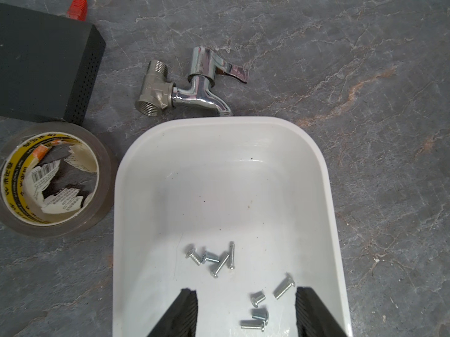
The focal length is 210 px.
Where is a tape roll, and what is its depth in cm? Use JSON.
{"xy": [19, 212], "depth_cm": 18.3}
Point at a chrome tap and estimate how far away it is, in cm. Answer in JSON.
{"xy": [161, 95], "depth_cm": 21.2}
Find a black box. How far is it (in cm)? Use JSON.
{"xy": [19, 58], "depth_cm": 19.8}
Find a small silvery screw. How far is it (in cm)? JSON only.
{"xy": [226, 255], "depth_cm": 21.0}
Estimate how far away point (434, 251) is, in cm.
24.0
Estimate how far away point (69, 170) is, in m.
0.21
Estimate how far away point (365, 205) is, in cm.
24.0
